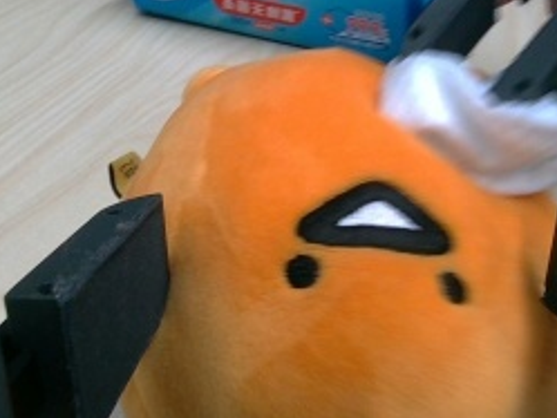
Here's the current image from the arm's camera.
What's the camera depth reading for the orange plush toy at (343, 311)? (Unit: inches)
3.2 in

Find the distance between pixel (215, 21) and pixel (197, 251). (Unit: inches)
10.2 in

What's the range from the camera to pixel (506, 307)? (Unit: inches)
3.4 in

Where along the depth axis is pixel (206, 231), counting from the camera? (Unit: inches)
3.7 in

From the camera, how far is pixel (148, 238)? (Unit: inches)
3.4 in

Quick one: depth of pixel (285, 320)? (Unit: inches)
3.3 in

